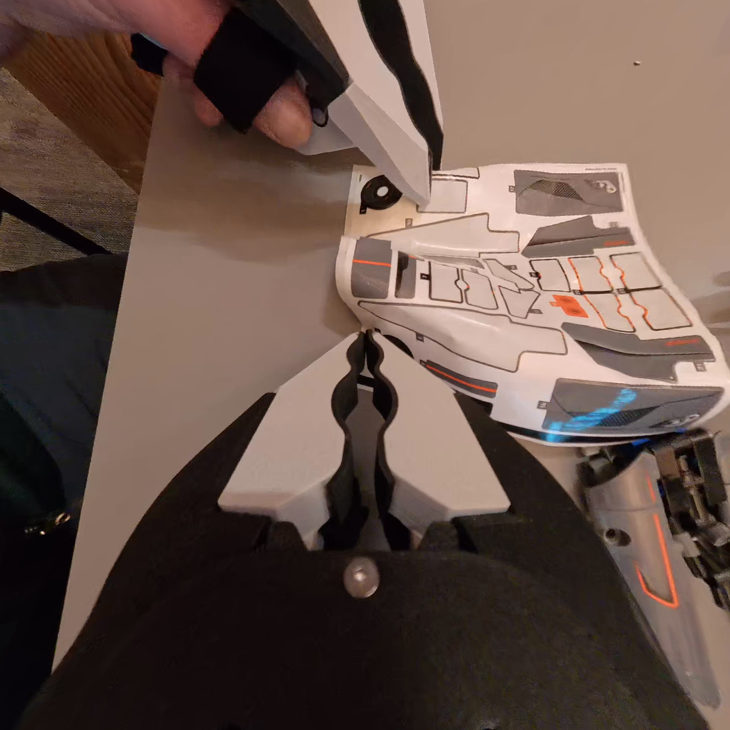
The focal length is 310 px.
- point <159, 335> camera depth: 15.7 centimeters
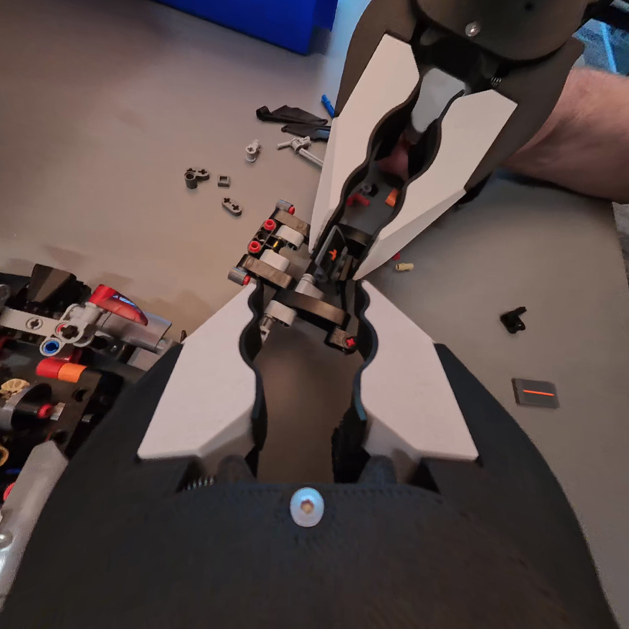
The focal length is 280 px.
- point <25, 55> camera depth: 19.4 centimeters
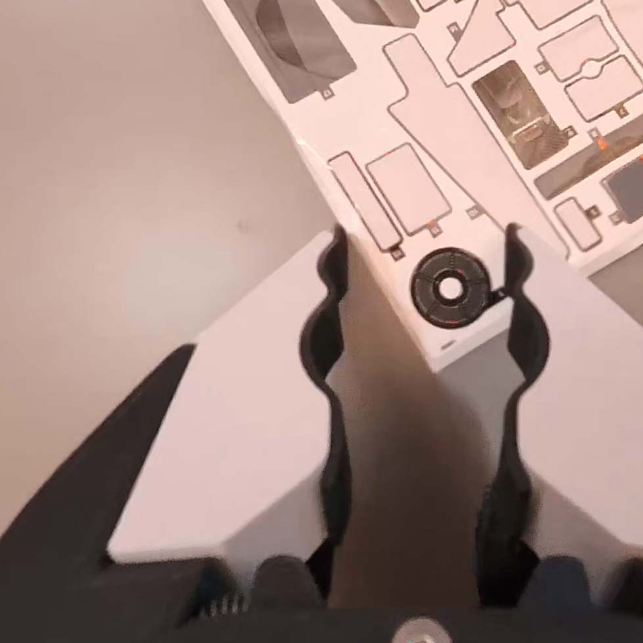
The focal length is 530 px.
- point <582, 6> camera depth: 14.7 centimeters
